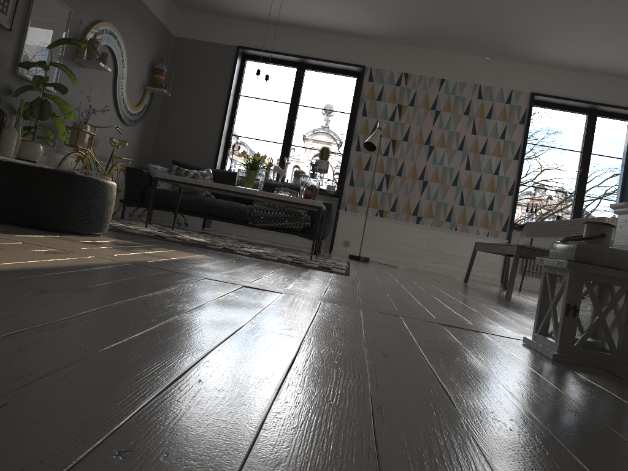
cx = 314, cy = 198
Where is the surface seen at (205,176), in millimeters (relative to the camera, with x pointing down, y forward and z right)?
(-256, 6289, -1255)

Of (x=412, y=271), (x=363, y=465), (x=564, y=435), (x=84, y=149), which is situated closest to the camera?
(x=363, y=465)

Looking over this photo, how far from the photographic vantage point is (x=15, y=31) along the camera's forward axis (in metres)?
4.44

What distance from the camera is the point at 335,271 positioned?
3770 millimetres

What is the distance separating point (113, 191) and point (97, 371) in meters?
2.62

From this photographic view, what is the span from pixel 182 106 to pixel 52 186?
194 inches

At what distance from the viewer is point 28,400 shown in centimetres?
67

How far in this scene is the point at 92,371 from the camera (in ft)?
2.67

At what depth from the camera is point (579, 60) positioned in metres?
6.91

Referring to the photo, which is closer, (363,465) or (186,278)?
(363,465)

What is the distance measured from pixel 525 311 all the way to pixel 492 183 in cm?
406

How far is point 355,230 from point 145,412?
6721 millimetres

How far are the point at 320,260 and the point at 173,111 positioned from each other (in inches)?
164

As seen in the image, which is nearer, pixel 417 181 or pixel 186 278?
pixel 186 278

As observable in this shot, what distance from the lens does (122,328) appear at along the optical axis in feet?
3.70

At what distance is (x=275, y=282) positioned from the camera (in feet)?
8.29

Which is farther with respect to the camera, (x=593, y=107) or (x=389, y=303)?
(x=593, y=107)

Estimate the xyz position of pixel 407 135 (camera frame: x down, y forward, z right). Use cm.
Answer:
(-86, 743, 128)

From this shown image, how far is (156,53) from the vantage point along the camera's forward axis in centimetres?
727

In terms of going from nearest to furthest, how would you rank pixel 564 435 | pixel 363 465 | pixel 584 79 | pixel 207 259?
pixel 363 465 → pixel 564 435 → pixel 207 259 → pixel 584 79

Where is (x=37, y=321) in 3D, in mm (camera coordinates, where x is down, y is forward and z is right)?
(237, 1044, -533)

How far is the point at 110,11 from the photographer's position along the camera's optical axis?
5.87m

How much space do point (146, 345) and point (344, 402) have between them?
1.29ft
